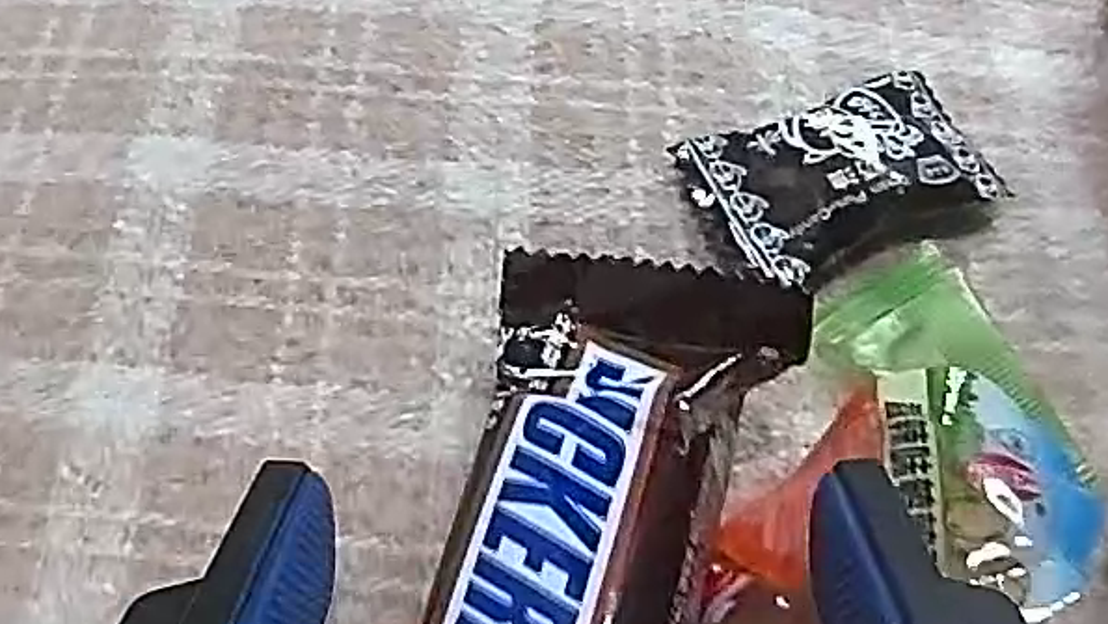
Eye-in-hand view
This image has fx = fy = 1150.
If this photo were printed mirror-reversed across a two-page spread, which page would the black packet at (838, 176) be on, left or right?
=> Left
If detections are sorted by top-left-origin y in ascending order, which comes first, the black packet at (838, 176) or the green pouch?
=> The black packet
